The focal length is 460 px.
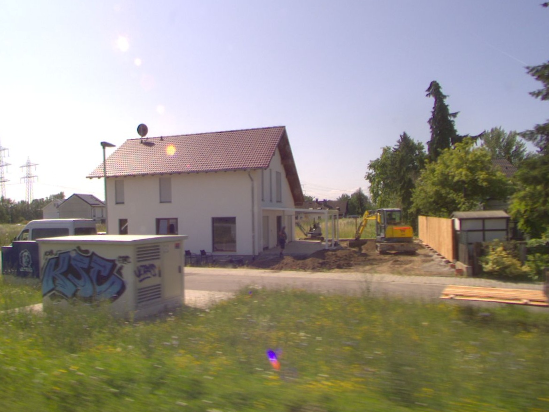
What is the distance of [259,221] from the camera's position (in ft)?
91.7

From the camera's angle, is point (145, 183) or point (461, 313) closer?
point (461, 313)

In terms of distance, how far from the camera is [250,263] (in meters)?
25.5

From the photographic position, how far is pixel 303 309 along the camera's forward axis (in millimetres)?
10788

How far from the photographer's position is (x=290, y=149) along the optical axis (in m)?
33.8

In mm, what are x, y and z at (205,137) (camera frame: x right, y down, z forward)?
(-4948, -4652, 32420)

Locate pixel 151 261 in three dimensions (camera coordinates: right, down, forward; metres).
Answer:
(-3.04, 1.31, 11.05)

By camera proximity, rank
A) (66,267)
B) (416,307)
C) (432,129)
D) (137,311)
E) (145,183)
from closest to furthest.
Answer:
(416,307)
(137,311)
(66,267)
(145,183)
(432,129)

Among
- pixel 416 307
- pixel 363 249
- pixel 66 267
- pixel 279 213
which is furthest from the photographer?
pixel 279 213

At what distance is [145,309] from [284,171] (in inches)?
1013

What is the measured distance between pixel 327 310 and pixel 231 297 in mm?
2804

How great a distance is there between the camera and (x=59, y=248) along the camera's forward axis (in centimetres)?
1134

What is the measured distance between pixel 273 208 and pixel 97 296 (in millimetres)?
17916

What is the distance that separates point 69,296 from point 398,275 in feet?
43.3

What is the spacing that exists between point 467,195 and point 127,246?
2255cm

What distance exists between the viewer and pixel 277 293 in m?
13.5

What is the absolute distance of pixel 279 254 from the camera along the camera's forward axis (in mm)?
26948

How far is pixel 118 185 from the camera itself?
29.8m

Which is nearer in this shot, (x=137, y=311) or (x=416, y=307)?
(x=416, y=307)

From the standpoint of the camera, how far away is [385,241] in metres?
27.5

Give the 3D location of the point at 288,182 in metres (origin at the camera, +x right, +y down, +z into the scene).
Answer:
(0.95, -1.72, 36.90)

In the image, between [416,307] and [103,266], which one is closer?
[416,307]

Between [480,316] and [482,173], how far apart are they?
17676 mm
